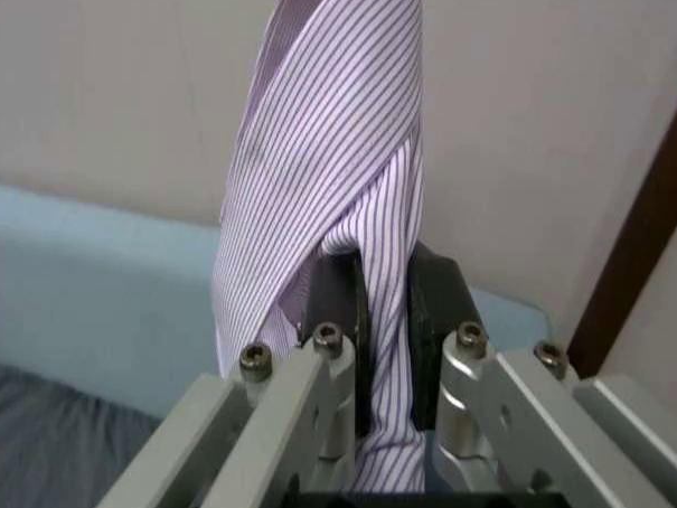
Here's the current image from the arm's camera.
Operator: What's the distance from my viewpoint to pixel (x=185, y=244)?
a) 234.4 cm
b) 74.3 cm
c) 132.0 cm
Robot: b)
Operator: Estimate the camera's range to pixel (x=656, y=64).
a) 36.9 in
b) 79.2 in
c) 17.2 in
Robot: c)
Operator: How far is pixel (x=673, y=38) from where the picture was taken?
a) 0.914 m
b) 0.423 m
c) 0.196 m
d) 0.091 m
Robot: b)
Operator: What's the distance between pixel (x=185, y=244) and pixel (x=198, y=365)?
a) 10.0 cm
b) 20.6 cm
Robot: b)
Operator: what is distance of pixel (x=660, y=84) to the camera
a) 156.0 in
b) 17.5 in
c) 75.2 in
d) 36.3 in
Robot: b)
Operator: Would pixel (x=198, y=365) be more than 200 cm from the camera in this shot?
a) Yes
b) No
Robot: b)
